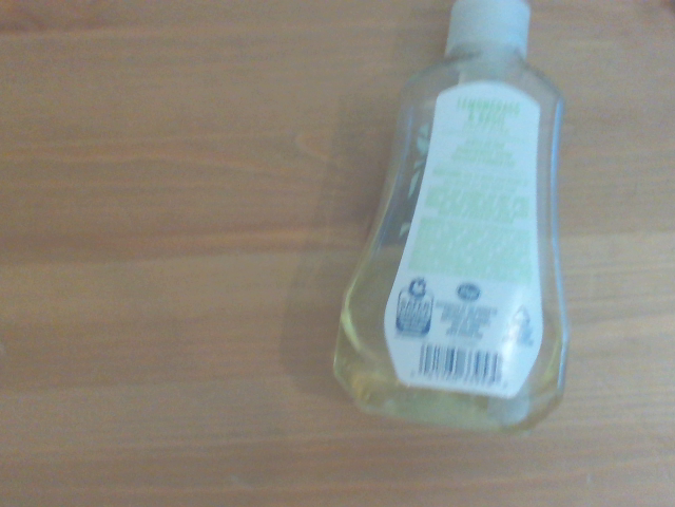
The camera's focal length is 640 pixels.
Operator: From where this photo was taken, how far away is the sanitizer located at (463, 233)?
Robot: about 197 mm
Operator: Camera-to-point at (147, 201) range?
Robot: about 237 mm
Operator: Estimate the camera's range to the point at (255, 108).
Robot: about 240 mm
